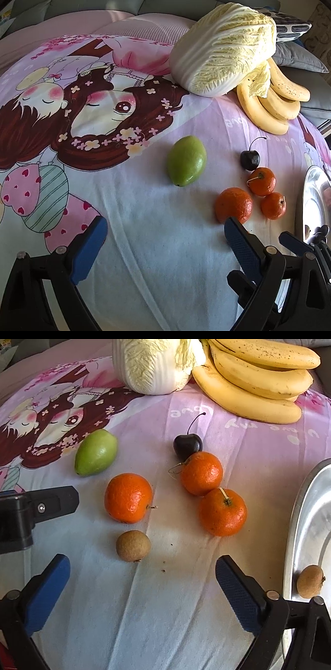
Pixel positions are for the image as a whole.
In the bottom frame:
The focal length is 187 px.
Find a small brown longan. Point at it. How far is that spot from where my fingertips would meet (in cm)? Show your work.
Where the fingertips would meet: at (142, 553), depth ≈ 12.9 cm
Small brown longan: at (133, 545), depth ≈ 12.8 cm
Ahead = object depth − fingertip depth = 12.8 − 12.9 = -0.1 cm
Right of the fingertips ≈ -0.7 cm
Down from the fingertips ≈ -0.6 cm
Total distance = √(ahead² + right² + down²) = √((-0.1)² + (-0.7)² + (-0.6)²) = 0.9 cm
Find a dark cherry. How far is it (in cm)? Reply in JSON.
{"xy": [187, 446], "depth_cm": 16.0}
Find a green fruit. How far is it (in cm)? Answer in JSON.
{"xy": [96, 452], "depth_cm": 16.9}
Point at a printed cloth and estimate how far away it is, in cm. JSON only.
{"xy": [168, 622], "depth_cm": 11.2}
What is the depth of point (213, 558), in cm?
12.9
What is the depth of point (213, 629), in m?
0.103
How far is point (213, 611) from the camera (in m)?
0.110
